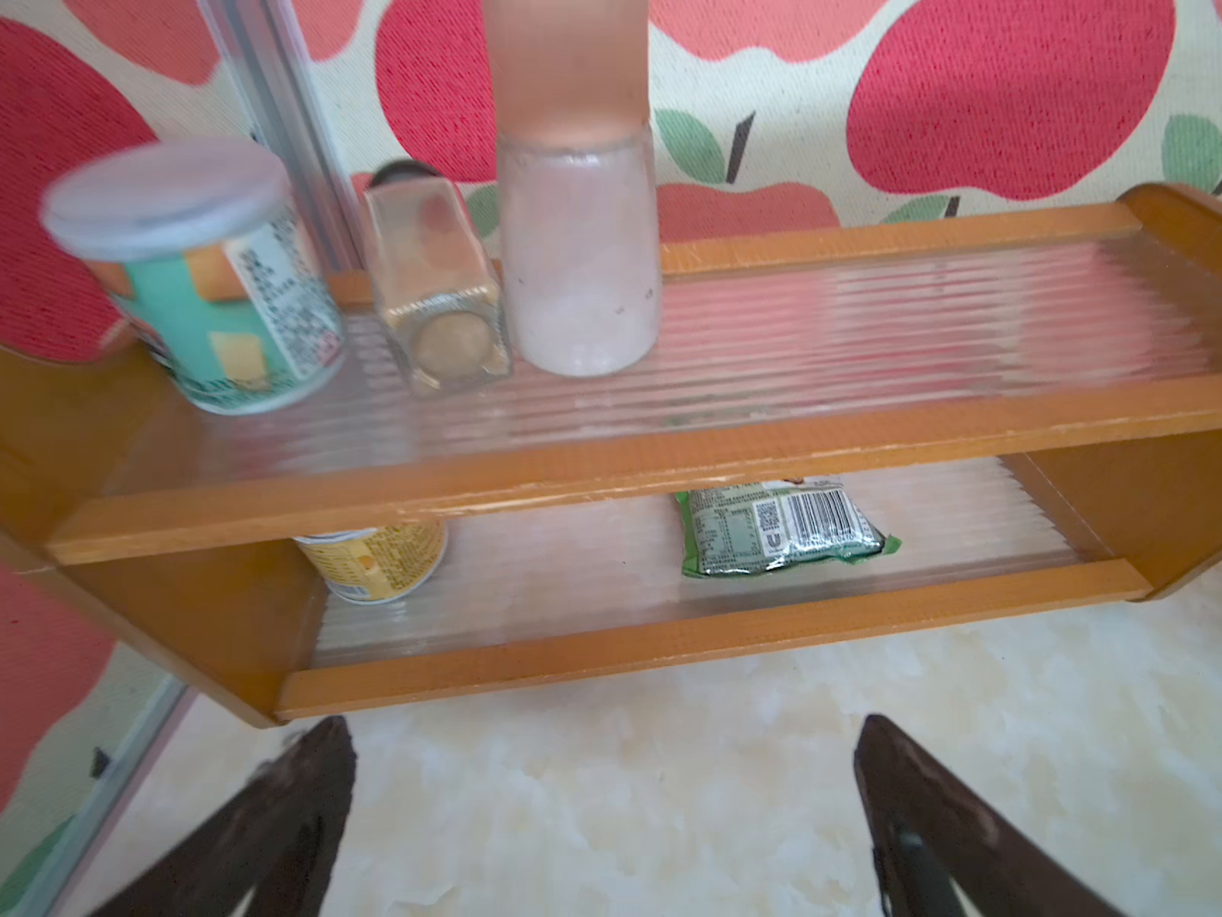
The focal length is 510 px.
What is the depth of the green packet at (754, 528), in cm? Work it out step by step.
True size ≈ 10.0 cm
Opposite edges: (685, 536), (864, 516)
Apparent size = √((864 − 685)² + (536 − 516)²) = 180 px
Distance from the camera = focal length × true size / apparent size = 510 × 10.0 / 180 = 28.3 cm
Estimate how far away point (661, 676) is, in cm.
27.9
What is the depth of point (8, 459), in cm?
14.7
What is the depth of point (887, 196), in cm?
37.9
